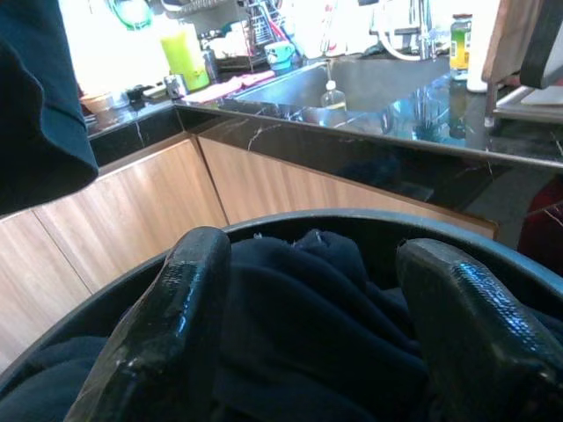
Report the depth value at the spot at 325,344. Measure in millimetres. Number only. 135
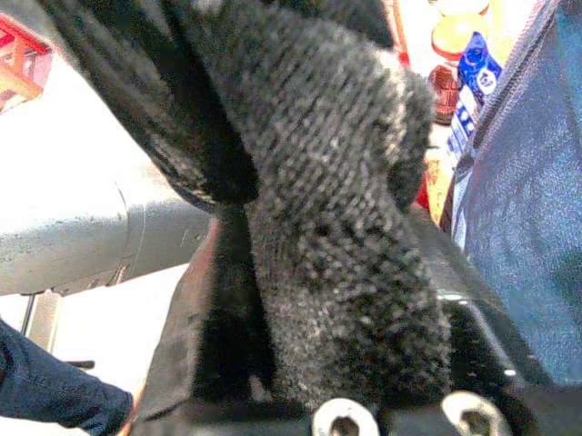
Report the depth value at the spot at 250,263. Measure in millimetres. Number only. 62
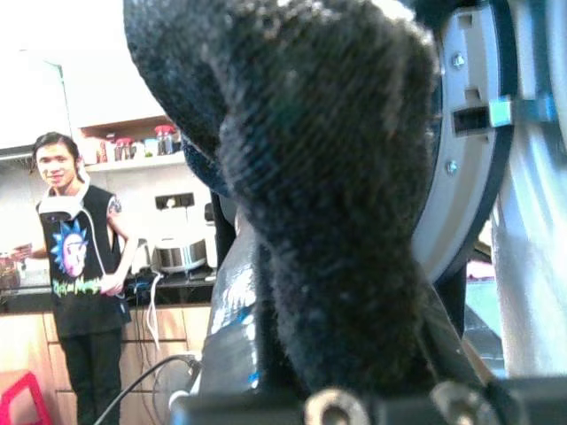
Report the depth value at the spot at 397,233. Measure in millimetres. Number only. 67
